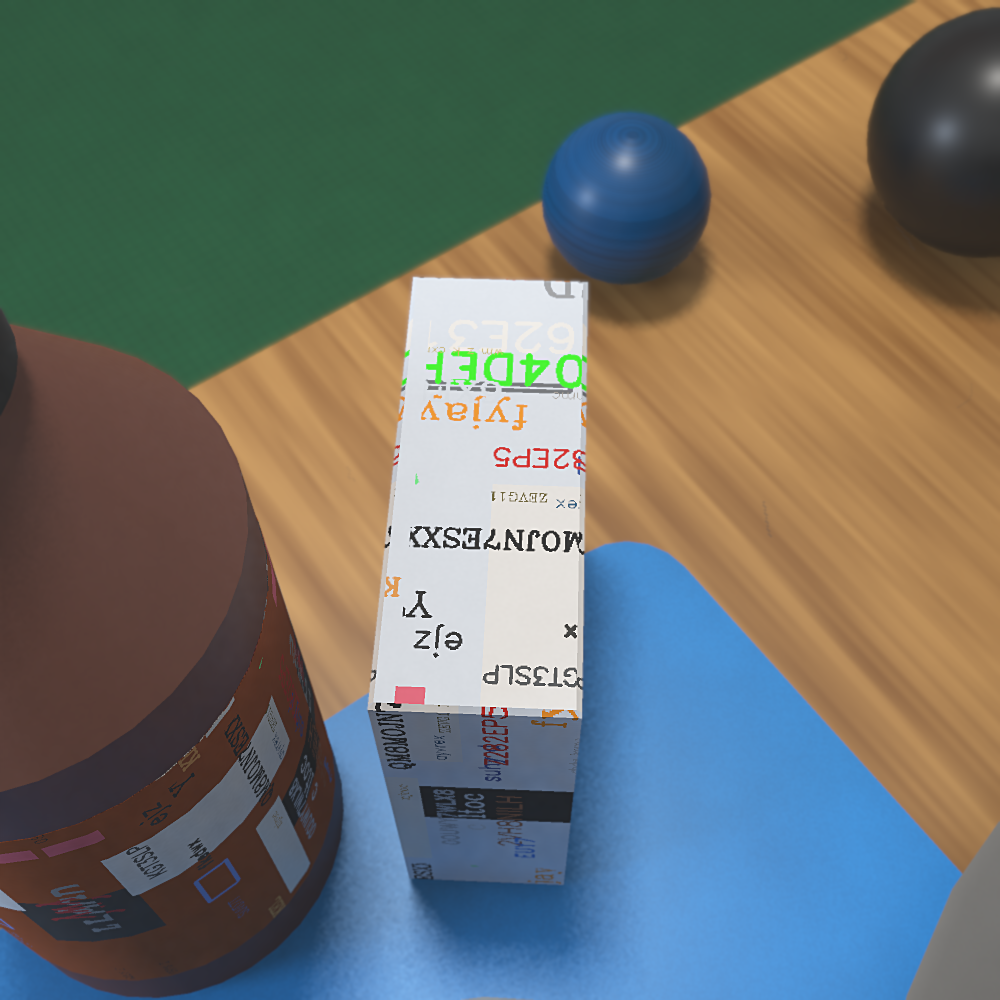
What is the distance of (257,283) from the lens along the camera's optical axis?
1.424 m

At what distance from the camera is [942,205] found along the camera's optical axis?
295 millimetres

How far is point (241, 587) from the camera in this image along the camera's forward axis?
0.527ft

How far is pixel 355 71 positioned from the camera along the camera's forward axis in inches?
63.03

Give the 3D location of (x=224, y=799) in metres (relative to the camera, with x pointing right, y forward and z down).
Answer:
(-0.038, 0.181, 0.041)

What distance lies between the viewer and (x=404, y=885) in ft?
0.804

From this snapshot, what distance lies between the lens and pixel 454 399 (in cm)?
20.2

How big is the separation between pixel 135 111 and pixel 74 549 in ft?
5.091

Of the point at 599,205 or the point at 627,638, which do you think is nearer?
the point at 627,638

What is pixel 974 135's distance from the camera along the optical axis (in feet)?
0.932

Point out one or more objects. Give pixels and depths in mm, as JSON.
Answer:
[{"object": "ball", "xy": [626, 198], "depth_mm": 291}]

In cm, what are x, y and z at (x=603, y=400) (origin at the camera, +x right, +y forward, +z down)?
(2.4, 30.4, -2.3)

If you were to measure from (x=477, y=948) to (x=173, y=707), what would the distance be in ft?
0.355

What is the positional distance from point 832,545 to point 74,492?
0.606 feet

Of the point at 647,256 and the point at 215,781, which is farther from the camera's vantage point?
the point at 647,256

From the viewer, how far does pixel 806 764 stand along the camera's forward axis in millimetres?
257

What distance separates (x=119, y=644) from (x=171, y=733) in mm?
16

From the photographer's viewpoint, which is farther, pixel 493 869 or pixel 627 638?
pixel 627 638
